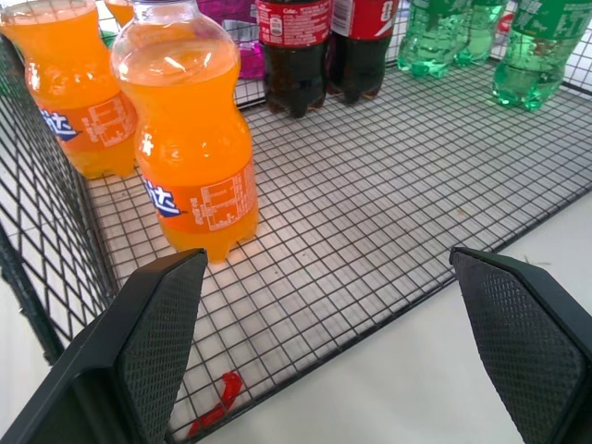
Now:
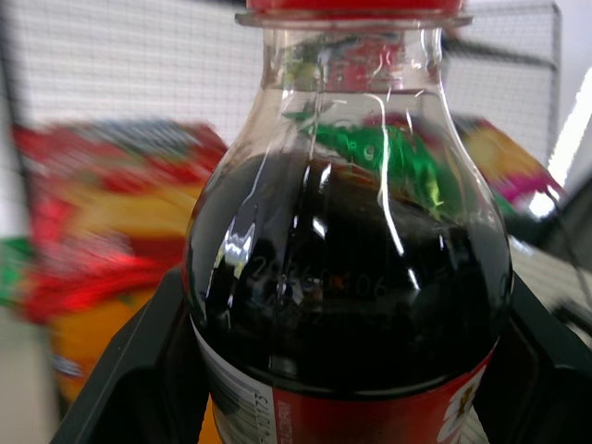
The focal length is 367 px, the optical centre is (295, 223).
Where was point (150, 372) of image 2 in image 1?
moved
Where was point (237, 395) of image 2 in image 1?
on the gripper
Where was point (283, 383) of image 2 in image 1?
moved
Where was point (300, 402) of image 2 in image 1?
moved
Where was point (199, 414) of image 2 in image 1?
on the gripper
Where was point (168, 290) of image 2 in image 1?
on the gripper
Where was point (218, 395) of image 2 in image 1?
on the gripper
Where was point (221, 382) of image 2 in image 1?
on the gripper
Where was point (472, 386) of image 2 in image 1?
on the gripper
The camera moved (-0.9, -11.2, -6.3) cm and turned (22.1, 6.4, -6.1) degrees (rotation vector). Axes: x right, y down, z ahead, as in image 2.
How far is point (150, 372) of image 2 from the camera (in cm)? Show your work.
Same point in image 1: it moved, so can't triangulate
Depth by eye ≈ 5.9 cm
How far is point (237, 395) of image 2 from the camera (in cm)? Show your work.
Same point in image 1: it moves with the camera, so can't triangulate
Depth by eye ≈ 6.0 cm
